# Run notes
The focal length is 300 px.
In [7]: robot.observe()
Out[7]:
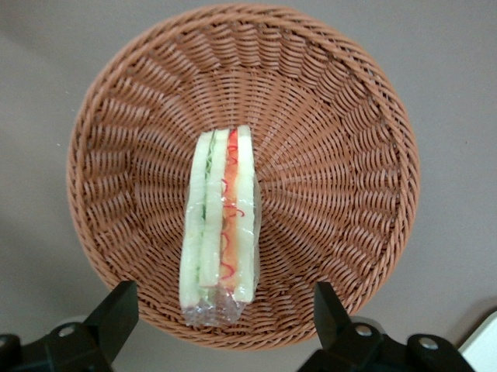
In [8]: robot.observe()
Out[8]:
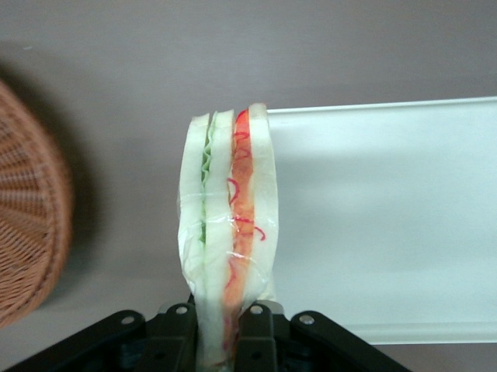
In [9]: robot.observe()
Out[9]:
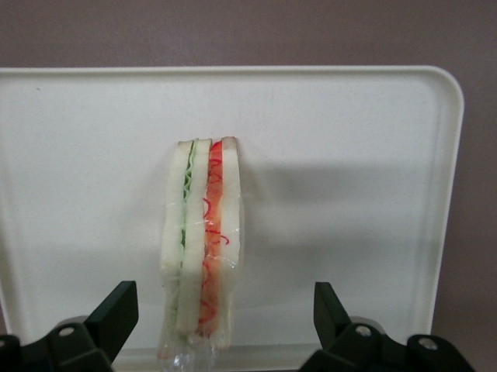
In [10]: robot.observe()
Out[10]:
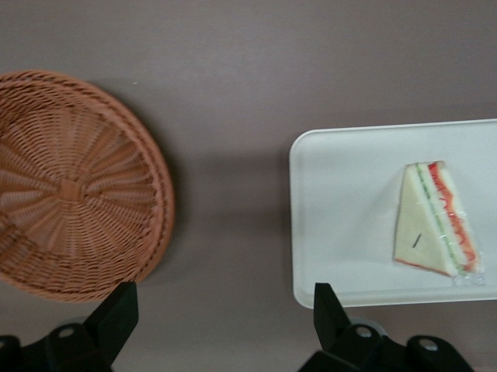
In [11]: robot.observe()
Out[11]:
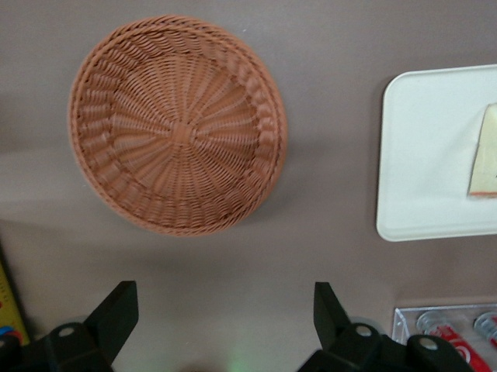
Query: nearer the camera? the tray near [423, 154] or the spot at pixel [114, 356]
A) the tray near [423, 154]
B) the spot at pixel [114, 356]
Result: B) the spot at pixel [114, 356]
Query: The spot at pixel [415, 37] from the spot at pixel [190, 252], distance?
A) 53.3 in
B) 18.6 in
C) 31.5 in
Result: B) 18.6 in
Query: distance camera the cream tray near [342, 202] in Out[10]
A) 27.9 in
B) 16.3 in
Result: B) 16.3 in
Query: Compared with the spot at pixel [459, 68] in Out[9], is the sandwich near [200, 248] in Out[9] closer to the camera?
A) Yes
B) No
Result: A) Yes
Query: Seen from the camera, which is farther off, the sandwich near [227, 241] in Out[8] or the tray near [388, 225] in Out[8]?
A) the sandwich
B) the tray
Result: B) the tray
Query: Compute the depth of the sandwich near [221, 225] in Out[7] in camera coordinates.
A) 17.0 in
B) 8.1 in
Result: B) 8.1 in
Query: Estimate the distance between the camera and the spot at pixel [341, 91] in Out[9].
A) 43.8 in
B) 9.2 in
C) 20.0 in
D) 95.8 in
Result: B) 9.2 in
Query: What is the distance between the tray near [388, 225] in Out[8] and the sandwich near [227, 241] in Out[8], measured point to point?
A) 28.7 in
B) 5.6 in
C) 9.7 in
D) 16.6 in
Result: C) 9.7 in
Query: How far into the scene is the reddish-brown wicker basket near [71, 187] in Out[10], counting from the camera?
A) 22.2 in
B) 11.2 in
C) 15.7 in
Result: C) 15.7 in
